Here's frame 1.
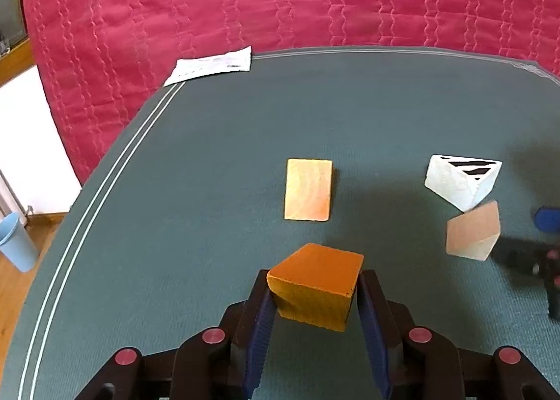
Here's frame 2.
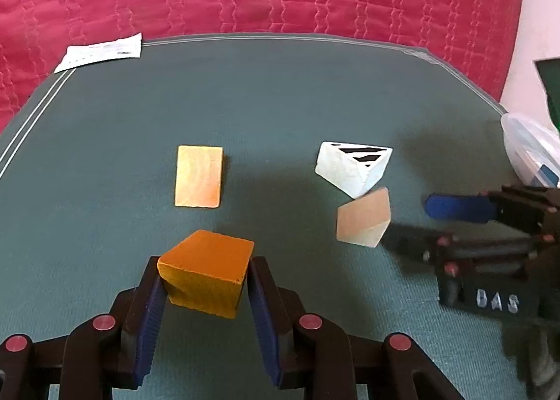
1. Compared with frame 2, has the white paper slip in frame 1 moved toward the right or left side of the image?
right
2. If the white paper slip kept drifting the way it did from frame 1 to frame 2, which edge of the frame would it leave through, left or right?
left
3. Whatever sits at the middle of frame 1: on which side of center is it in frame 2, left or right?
left
